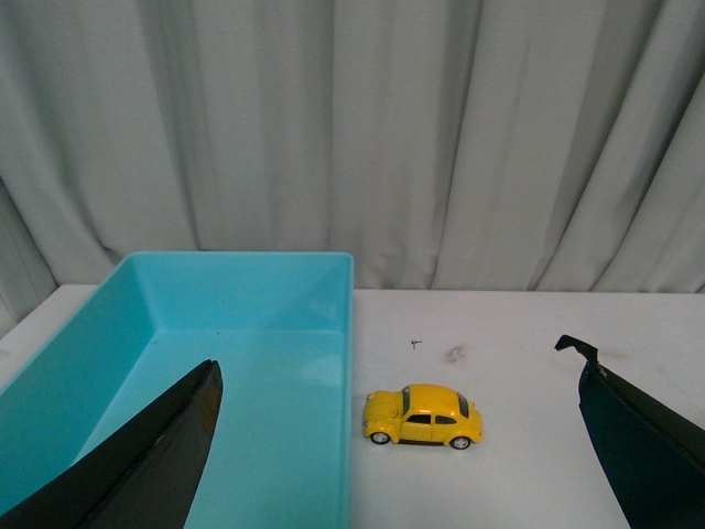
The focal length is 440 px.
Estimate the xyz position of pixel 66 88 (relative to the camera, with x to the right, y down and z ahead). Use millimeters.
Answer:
(-292, -186, 446)

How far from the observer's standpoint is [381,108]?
1.443 feet

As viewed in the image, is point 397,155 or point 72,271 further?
point 72,271

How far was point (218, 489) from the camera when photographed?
13.60 inches

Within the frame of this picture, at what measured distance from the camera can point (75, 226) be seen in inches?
20.89

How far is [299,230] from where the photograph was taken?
1.752 feet

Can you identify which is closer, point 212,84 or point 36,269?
point 212,84

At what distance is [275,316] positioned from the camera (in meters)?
0.51

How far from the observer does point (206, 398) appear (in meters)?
0.09

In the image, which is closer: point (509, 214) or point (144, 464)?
point (144, 464)

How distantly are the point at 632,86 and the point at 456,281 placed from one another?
0.939 ft

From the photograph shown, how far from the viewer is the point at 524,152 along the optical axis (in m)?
0.46

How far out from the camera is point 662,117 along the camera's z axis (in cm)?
45.6

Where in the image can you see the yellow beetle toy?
(424, 416)

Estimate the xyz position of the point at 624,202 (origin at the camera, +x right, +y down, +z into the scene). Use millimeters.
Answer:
(320, -81, 514)

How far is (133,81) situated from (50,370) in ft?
0.91

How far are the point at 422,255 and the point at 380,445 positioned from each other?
25.0 cm

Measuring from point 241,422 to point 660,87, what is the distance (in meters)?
0.52
